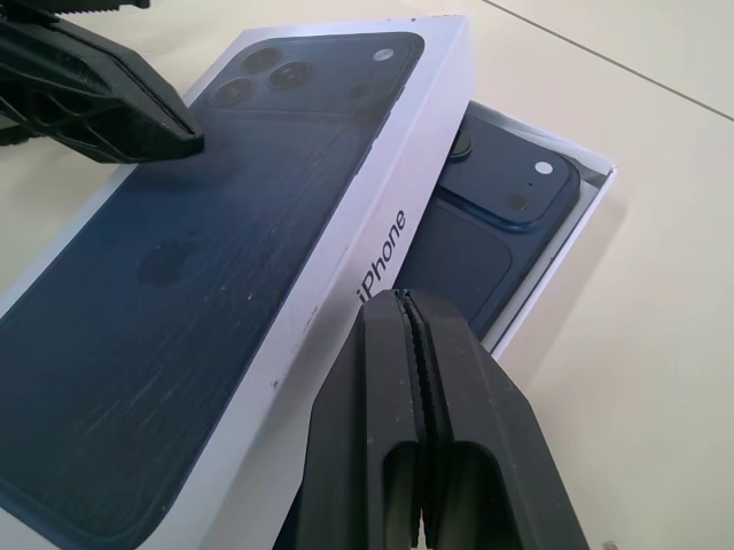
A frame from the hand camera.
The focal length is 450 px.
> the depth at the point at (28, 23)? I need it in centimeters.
approximately 12.5 cm
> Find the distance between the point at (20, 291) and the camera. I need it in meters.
approximately 0.122 m
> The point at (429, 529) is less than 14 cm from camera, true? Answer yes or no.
yes
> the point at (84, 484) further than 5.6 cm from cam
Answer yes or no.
yes
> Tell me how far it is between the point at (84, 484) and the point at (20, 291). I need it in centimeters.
approximately 6.6 cm
